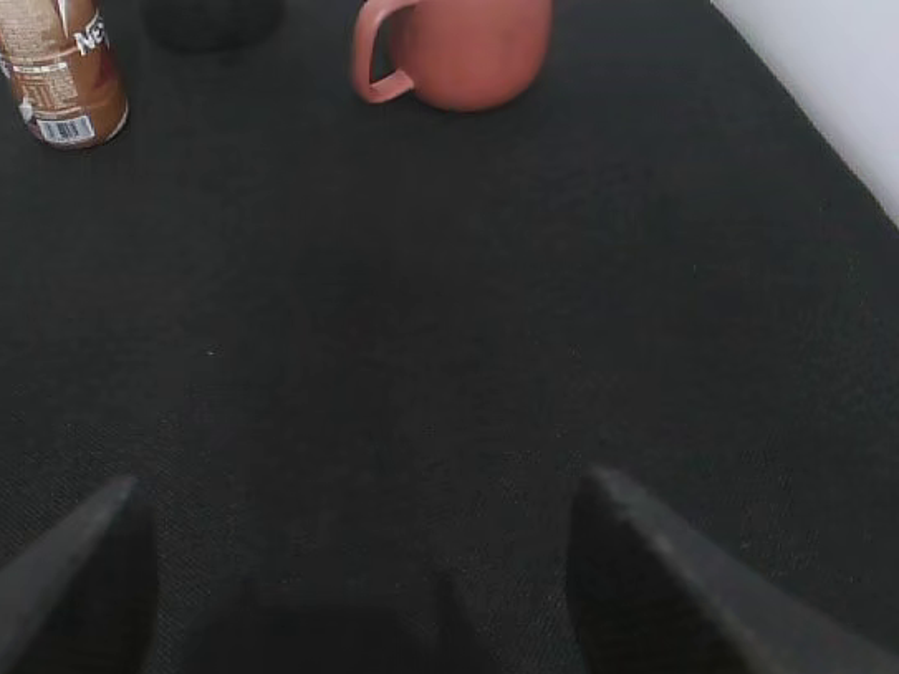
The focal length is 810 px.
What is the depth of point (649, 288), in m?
0.335
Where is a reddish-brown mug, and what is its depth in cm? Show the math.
Position in the image: (454, 45)
Endpoints: (353, 56), (543, 56)
Size in pixels = 543 − 353 = 190 px
Real size ≈ 9.1 cm
Distance = focal length × real size / size in pixels = 810 × 9.1 / 190 = 38.8 cm
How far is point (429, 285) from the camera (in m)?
0.341
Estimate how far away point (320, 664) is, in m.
0.245
